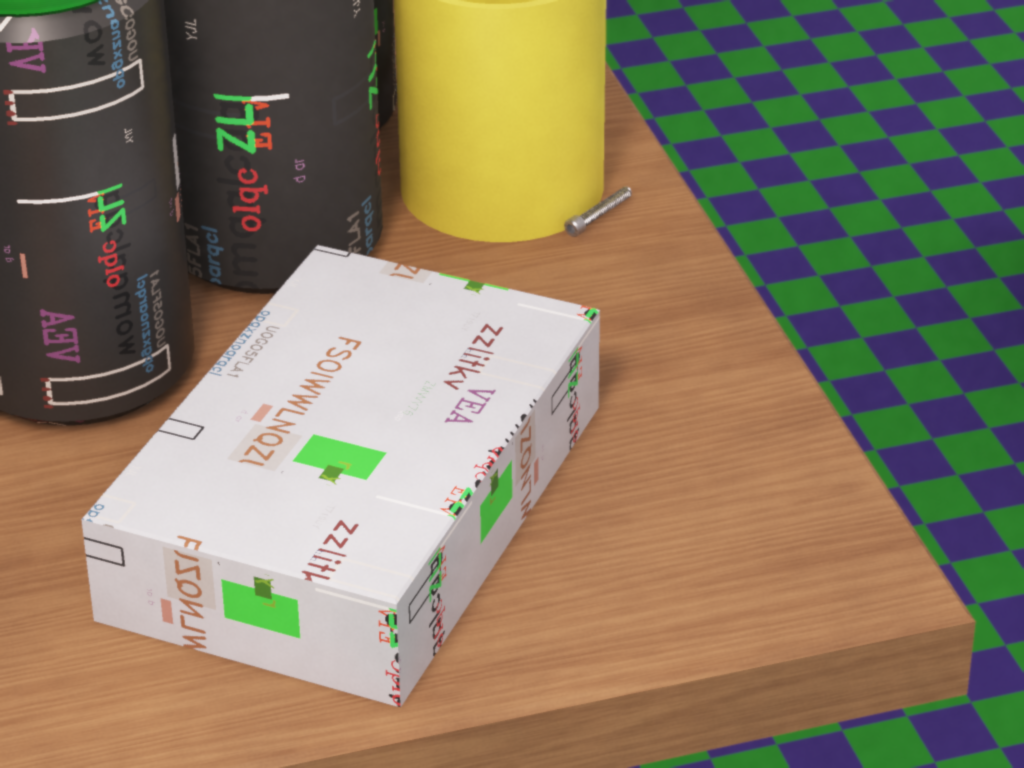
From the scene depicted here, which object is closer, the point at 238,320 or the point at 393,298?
the point at 393,298

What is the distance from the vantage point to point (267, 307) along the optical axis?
0.81m

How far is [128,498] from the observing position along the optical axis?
2.438 ft

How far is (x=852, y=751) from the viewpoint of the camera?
81.23 inches

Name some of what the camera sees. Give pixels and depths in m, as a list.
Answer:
- bolt (595, 212): 0.912 m

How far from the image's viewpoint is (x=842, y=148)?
274.2cm

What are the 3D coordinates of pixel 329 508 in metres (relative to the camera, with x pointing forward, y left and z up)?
(0.739, 0.047, -0.032)

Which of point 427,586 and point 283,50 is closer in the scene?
point 427,586

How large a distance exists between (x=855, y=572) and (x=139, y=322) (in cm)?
21.4

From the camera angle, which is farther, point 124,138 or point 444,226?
point 444,226

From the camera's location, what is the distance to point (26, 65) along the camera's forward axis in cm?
75.2

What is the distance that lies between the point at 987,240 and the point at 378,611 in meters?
1.96

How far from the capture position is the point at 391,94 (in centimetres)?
95.8

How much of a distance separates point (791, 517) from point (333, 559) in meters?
0.14

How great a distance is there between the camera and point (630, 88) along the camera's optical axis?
2.84 meters

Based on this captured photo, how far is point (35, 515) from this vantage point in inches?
31.32

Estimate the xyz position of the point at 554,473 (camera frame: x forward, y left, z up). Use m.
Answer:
(0.807, -0.012, -0.025)

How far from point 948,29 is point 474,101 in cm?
212.2
